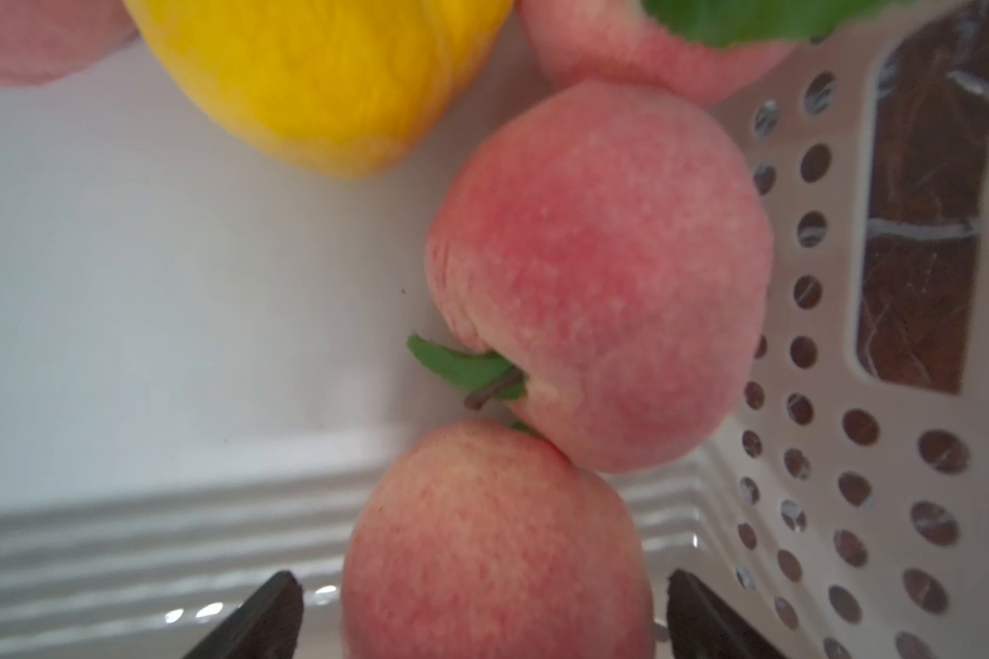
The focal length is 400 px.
> To point the jaws dead-on at the red peach at pixel [598, 246], how much should they move horizontally and vertically in the tool frame? Spell it out.
Right by two centimetres, then up by seven centimetres.
> Shift the hand to face the white perforated basket at pixel [161, 467]: how much over and up or down? Spell it out.
Left by ten centimetres, then up by zero centimetres.
> How far is it, along the gripper's heading, from the fingertips to the white perforated basket at pixel [161, 467]? Spell it out.
Four centimetres.
